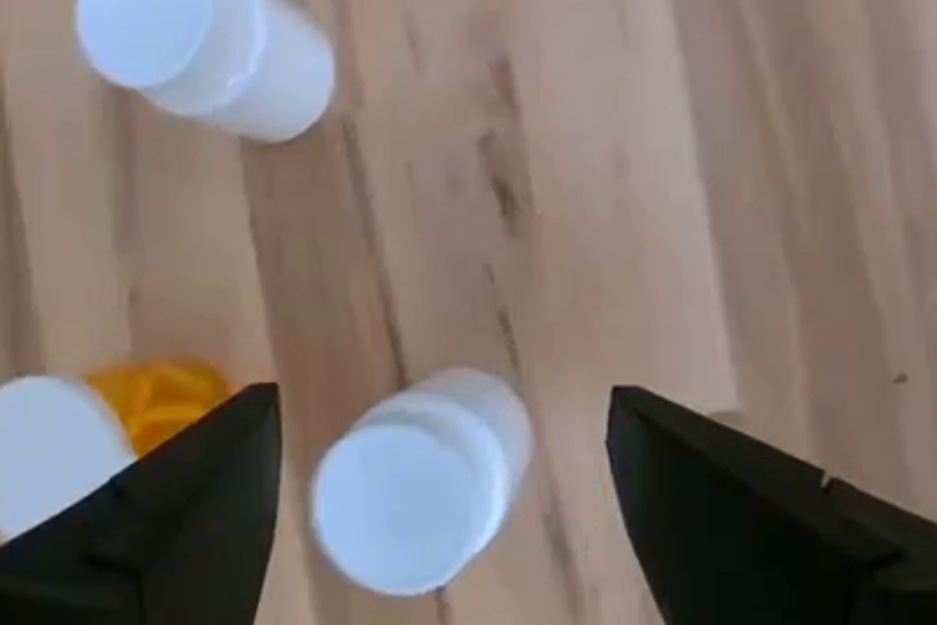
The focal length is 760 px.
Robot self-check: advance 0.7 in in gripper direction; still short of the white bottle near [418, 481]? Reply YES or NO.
YES.
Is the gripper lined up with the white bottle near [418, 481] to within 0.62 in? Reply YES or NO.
NO.
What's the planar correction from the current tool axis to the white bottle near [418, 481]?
Left: 0.1 in / down: 1.4 in.
